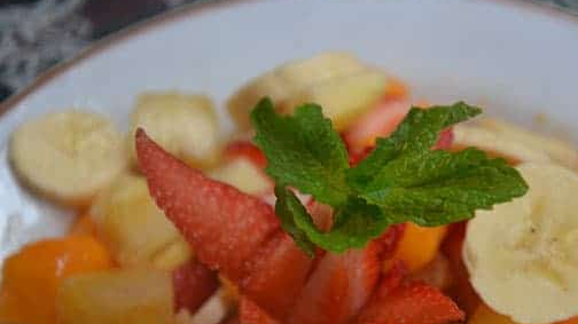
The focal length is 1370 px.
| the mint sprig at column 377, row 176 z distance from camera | 9.6 in |
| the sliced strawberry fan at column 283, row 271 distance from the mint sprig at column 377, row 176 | 1.1 in |
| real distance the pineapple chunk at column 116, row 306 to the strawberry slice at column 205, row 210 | 1.0 in |
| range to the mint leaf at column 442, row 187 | 9.5 in |
